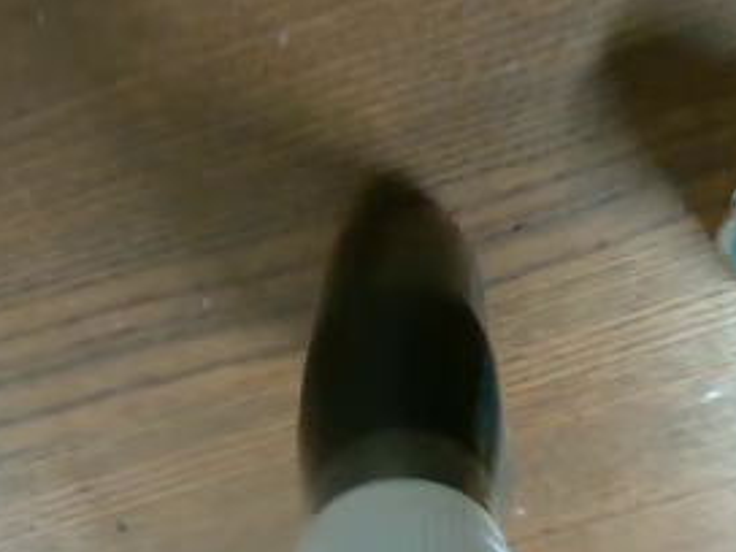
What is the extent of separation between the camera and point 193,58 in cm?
18.3

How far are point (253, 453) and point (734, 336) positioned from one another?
0.393 feet

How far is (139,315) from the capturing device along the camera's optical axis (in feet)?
0.672

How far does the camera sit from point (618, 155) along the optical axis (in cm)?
18.7

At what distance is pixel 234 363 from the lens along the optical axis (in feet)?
0.685

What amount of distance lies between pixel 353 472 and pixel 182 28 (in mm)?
107

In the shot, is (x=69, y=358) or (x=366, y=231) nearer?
(x=366, y=231)

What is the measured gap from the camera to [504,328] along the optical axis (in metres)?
0.203

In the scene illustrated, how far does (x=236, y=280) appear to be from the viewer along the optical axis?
0.201 meters

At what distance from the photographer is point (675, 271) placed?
19.6 cm

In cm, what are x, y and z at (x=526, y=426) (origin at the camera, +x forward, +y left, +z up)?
(21.3, -3.9, -3.7)

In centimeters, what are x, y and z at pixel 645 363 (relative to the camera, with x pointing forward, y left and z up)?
(20.5, -6.7, -2.1)

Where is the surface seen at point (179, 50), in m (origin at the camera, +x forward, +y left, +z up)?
(0.183, 0.037, 0.045)

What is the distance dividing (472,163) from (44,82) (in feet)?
0.292

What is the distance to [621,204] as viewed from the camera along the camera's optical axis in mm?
191

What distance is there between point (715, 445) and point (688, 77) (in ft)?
0.306

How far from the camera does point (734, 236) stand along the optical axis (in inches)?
7.22

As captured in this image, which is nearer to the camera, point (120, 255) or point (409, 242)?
point (409, 242)

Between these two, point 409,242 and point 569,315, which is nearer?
point 409,242

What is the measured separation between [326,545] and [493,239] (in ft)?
0.342

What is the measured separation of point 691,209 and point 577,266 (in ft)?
0.092
